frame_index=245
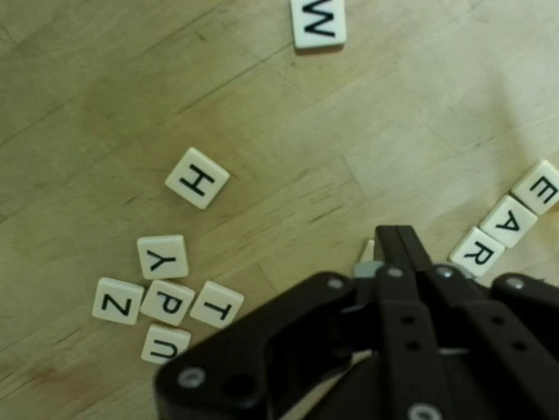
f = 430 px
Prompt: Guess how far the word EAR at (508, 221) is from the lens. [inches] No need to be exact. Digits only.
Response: 7

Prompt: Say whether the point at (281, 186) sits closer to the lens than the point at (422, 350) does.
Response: no

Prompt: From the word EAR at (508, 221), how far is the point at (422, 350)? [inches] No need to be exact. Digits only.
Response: 5

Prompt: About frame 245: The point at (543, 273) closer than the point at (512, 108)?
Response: no

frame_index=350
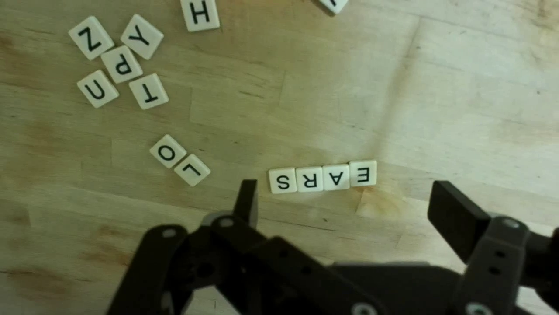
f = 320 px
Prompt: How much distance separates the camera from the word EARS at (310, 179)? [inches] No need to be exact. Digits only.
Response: 9

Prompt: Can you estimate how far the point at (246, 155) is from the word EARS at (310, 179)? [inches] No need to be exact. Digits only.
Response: 2

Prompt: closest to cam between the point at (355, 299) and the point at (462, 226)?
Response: point at (355, 299)

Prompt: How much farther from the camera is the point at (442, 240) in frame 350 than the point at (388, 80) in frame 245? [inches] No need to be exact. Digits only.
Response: 3

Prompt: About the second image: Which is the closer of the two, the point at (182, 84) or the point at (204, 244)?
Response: point at (204, 244)

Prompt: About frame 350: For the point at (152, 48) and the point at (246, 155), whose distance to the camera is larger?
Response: point at (246, 155)

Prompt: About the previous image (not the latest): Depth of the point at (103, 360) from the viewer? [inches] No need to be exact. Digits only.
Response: 8

